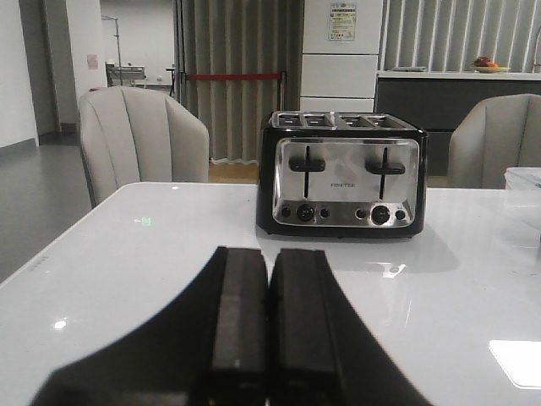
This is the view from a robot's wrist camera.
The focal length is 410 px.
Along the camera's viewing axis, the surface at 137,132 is 1.573 metres out.
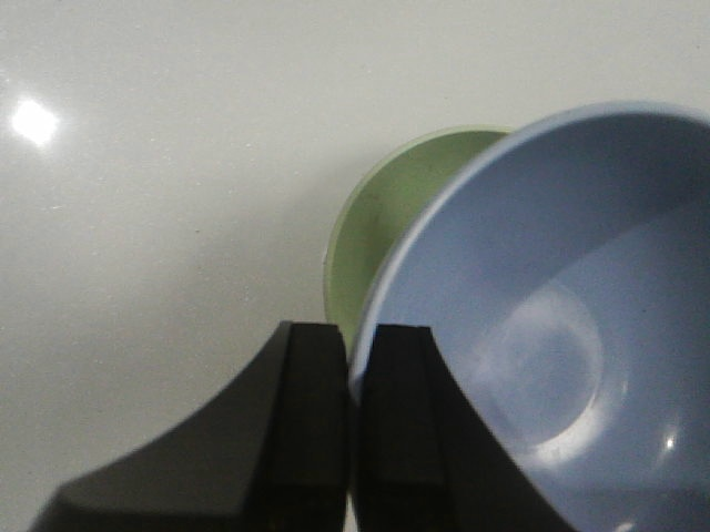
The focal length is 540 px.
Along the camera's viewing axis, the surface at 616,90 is 0.296 metres out.
